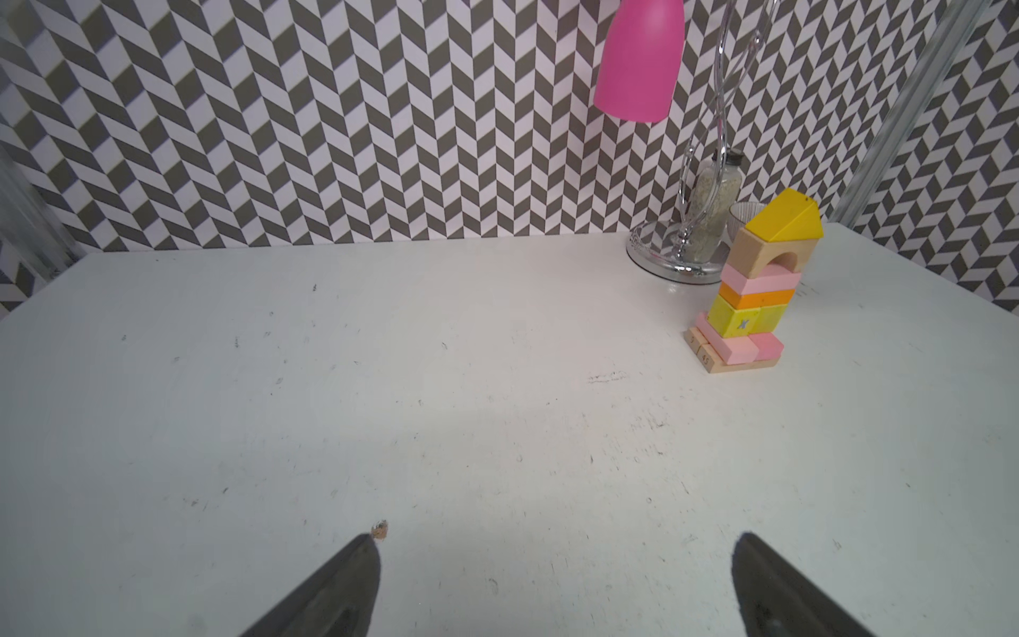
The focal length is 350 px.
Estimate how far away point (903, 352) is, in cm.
40.1
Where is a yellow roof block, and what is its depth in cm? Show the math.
Position in the image: (787, 220)
Edges: (781, 193), (785, 240)
Apparent size = √((785 - 781)² + (240 - 193)²) = 47 px
Actual size ≈ 3.8 cm
Distance from the camera = focal length · actual size / apparent size = 350 · 3.8 / 47 = 28.3 cm
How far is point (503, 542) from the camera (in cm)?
21.8
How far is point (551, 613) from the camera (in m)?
0.193
